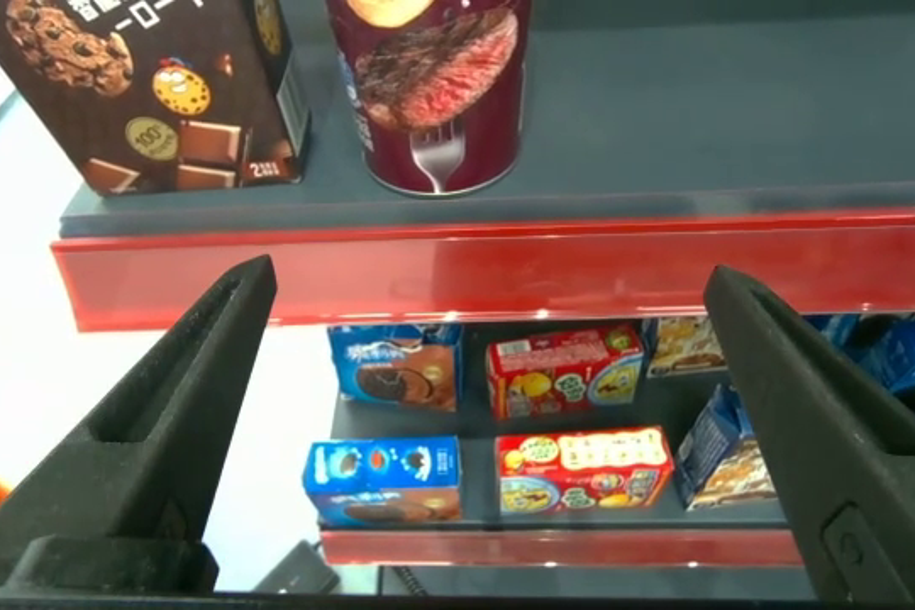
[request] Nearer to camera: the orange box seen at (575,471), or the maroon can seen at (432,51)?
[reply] The maroon can.
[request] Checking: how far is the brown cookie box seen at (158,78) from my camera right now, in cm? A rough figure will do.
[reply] Looks like 19 cm.
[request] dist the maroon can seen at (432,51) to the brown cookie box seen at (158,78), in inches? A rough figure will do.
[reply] 4 in
